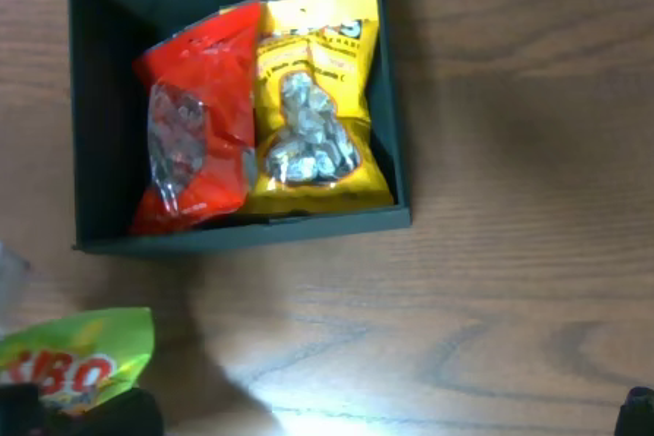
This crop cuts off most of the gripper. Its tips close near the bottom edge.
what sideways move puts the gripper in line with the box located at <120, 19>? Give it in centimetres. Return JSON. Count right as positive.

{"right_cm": -19.2}

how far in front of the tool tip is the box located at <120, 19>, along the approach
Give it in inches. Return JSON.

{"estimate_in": 12.0}

